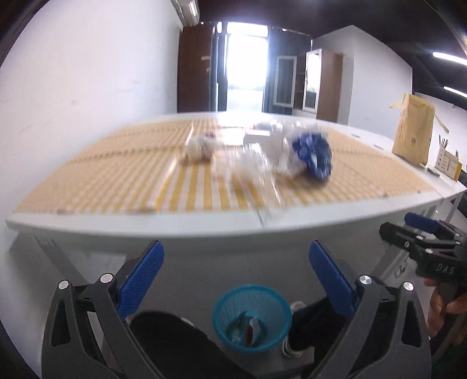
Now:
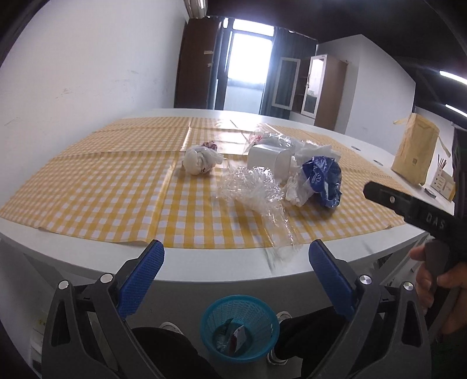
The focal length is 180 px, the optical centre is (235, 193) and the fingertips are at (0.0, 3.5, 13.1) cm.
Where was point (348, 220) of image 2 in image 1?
[341, 189]
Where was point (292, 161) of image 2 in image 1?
[284, 144]
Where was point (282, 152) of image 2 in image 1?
[273, 135]
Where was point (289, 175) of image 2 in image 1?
[281, 155]
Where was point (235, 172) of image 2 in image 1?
[231, 154]
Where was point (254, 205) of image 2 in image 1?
[249, 178]
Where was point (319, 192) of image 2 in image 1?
[307, 164]
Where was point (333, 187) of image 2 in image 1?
[322, 160]
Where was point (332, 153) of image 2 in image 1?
[319, 131]
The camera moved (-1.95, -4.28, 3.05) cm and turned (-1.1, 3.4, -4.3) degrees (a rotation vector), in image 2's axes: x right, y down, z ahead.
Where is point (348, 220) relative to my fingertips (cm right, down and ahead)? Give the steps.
Match in image 1: (341, 189)
Lens distortion: too large to triangulate
Depth ~ 25.1 cm
Right of the camera ~ 18.4 cm
Down from the camera ~ 4.4 cm
From the fingertips = (right, down, depth) - fingertips = (18.4, 4.4, 25.1) - (0.0, 3.5, 13.1) = (18.4, 0.9, 12.0) cm
If I closed now, would that point be between the fingertips? no
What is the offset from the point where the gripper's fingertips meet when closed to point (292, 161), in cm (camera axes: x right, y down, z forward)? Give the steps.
Match in image 1: (284, 144)
Lens distortion: too large to triangulate
Depth ~ 31.5 cm
Right of the camera ~ 10.5 cm
Down from the camera ~ -5.8 cm
From the fingertips = (right, down, depth) - fingertips = (10.5, -5.8, 31.5) - (0.0, 3.5, 13.1) = (10.5, -9.3, 18.4) cm
If I closed now, would that point be between the fingertips? no
